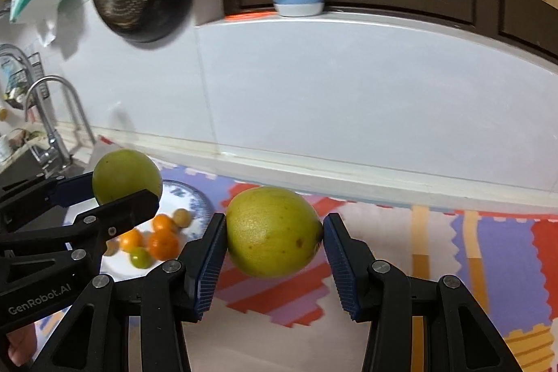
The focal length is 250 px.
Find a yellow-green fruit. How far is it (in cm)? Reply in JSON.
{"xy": [275, 232], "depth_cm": 10.4}
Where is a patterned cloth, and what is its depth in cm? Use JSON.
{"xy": [476, 241], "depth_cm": 25.1}
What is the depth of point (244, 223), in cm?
10.8
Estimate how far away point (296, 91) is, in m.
0.30
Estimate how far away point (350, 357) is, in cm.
17.3
